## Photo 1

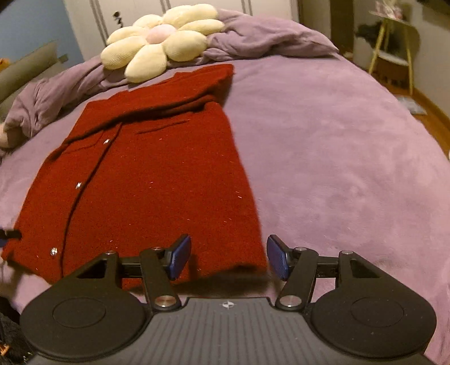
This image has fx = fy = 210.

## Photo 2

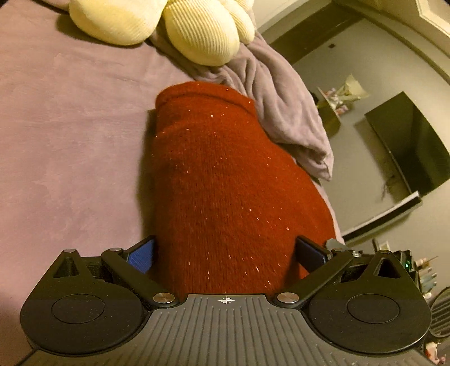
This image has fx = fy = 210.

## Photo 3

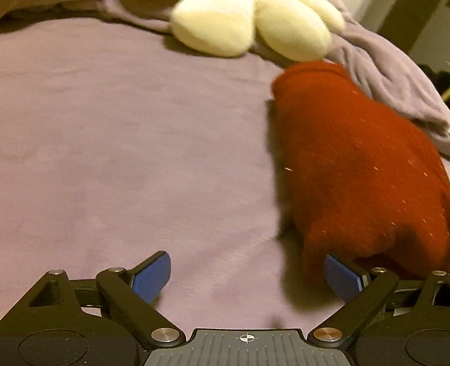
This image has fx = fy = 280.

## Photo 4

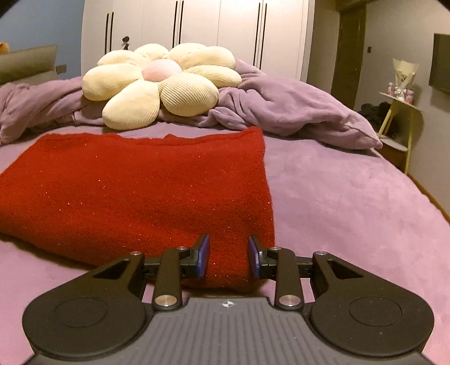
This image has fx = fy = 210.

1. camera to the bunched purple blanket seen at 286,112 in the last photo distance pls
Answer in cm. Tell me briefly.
It's 43.0 cm away.
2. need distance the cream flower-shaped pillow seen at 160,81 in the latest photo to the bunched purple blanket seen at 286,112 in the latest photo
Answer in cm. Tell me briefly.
Close to 38.2 cm.
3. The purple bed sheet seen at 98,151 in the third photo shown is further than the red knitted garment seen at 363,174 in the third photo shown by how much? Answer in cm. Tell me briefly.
It's 7.1 cm deeper.
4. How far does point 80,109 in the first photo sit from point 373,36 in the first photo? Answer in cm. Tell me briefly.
It's about 239.5 cm.
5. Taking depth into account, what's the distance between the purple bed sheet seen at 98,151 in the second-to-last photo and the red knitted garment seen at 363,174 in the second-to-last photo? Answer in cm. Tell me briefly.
It's about 22.8 cm.
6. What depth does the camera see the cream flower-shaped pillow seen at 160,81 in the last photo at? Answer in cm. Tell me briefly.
54.4 cm or so.
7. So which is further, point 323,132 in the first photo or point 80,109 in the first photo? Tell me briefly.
That would be point 80,109 in the first photo.
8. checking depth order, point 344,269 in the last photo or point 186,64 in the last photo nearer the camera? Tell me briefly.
Point 344,269 in the last photo is closer.
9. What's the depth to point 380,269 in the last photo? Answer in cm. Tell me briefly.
15.2 cm, roughly.
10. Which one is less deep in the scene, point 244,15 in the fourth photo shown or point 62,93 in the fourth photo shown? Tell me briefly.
Pretty sure it's point 62,93 in the fourth photo shown.
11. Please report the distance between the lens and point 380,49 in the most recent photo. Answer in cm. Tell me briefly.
That's 159.9 cm.
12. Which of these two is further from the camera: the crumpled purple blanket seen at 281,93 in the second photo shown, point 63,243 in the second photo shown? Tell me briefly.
Probably the crumpled purple blanket seen at 281,93 in the second photo shown.
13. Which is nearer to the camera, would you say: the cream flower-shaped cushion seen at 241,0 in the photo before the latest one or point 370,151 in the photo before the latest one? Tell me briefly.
Going with point 370,151 in the photo before the latest one.
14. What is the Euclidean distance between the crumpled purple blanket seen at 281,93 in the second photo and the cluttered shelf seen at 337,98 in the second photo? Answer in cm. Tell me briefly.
Somewhere around 165.7 cm.
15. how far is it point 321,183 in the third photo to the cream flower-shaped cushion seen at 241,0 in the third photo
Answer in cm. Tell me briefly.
approx 44.9 cm
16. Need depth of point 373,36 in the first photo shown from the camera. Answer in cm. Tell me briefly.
Point 373,36 in the first photo shown sits about 129.7 cm away.
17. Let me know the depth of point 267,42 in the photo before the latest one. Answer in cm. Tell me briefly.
That's 48.8 cm.
